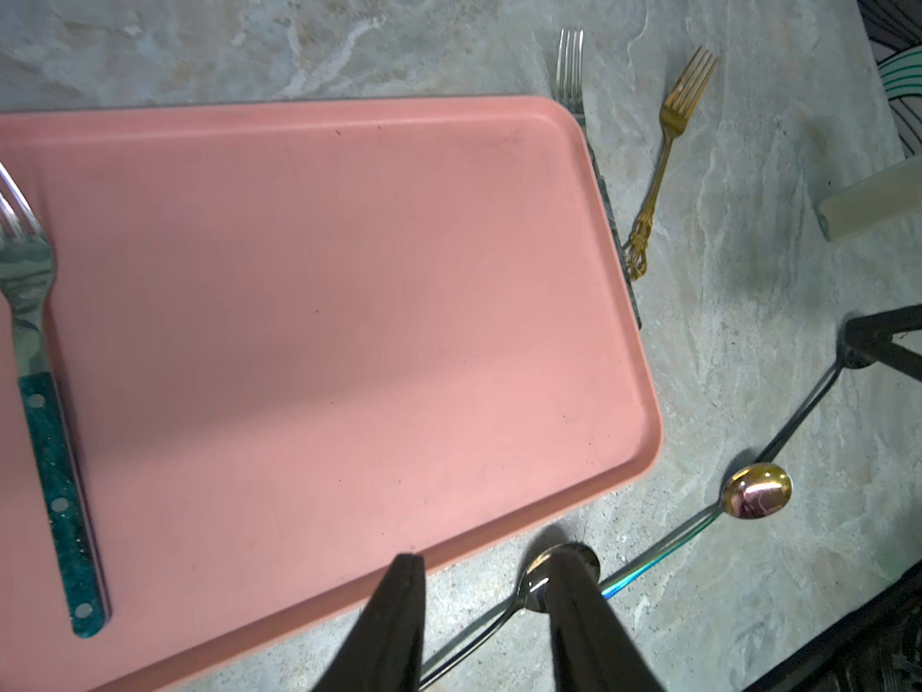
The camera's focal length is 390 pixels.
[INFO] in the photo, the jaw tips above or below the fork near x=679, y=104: Below.
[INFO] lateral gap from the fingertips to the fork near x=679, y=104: Right 6.8 inches.
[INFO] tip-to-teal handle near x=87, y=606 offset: Left 7.2 inches, then down 3.5 inches, then forward 1.8 inches.
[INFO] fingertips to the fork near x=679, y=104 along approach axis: 13.4 inches.
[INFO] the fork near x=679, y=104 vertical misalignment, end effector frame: Up 4.5 inches.
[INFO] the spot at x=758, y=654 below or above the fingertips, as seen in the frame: Below.
